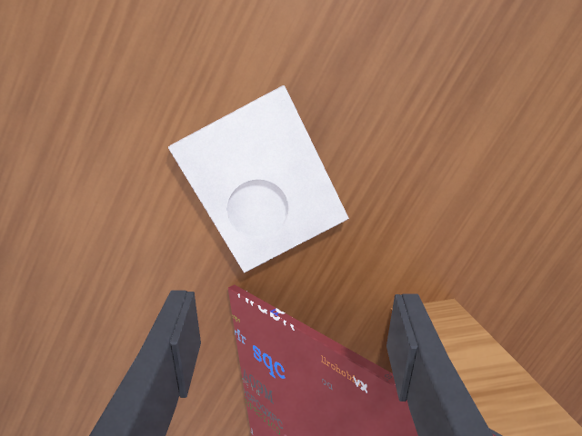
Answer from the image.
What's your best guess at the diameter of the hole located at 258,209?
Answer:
3.0 cm
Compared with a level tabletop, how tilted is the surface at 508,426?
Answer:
90 degrees
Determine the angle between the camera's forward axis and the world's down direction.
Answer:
19 degrees
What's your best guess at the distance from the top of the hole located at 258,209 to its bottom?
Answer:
0.4 cm
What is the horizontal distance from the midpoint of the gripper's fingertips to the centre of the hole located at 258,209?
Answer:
1.5 cm
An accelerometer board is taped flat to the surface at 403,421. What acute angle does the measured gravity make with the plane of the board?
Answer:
33 degrees
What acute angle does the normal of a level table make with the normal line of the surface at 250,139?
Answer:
0 degrees
